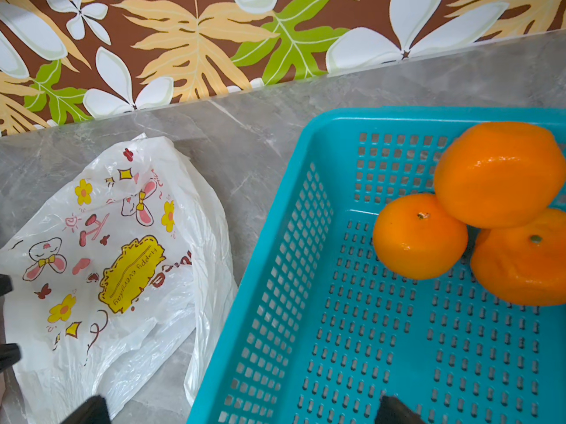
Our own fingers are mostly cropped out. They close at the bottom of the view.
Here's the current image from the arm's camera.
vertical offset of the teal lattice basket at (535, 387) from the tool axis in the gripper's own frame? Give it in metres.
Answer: The up/down move of the end effector in its own frame that lines it up with the teal lattice basket at (535, 387) is 0.106 m down.
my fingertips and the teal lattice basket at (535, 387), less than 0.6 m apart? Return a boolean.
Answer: True
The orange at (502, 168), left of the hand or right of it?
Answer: From the hand's current position, the orange at (502, 168) is to the right.
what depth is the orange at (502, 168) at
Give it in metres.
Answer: Looking through the camera, the orange at (502, 168) is about 0.200 m away.
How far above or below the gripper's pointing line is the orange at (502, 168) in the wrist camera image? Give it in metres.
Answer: In the wrist view, the vertical jog that puts the tool tip in line with the orange at (502, 168) is 0.042 m up.
